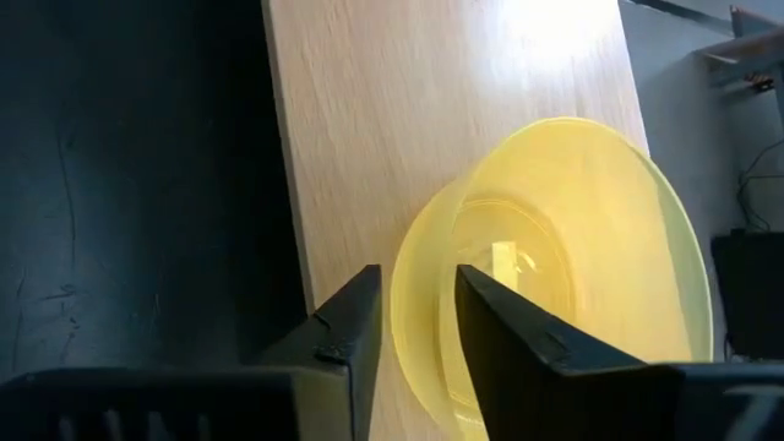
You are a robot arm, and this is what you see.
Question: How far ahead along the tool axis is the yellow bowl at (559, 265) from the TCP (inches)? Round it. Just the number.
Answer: 2

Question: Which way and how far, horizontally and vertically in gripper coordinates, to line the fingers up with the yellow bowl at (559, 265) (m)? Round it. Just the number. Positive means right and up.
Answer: (0.06, -0.02)

